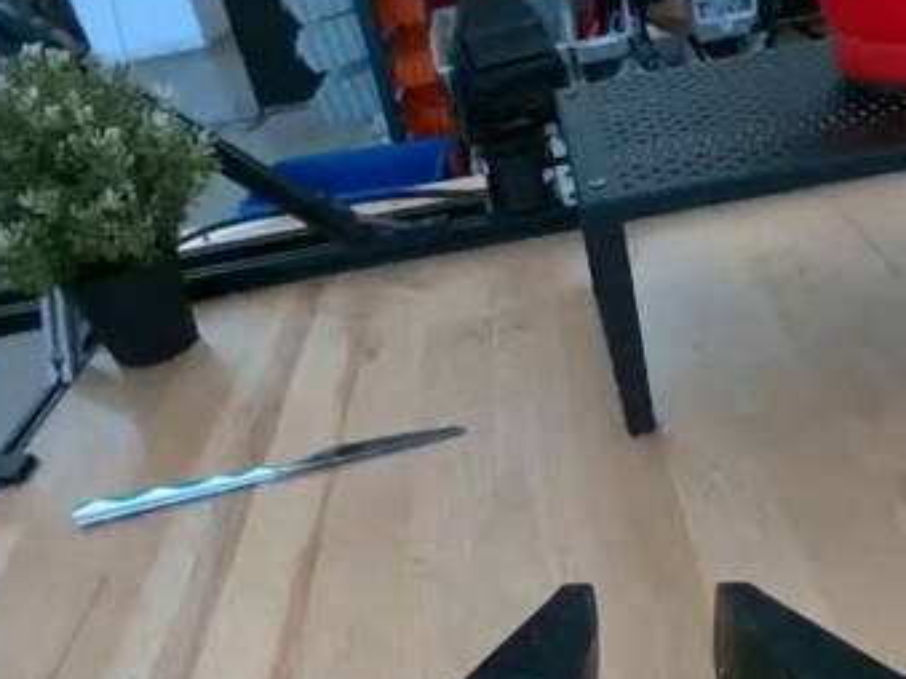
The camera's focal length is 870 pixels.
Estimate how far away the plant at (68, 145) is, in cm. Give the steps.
Real size ≈ 15.7 cm
Endpoints: (33, 291), (90, 60)
Apparent size = √((90 - 33)² + (291 - 60)²) = 238 px
Depth = focal length · real size / apparent size = 870 · 15.7 / 238 = 57.4 cm
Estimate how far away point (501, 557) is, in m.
0.421
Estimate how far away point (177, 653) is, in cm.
40.3
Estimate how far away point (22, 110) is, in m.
0.518
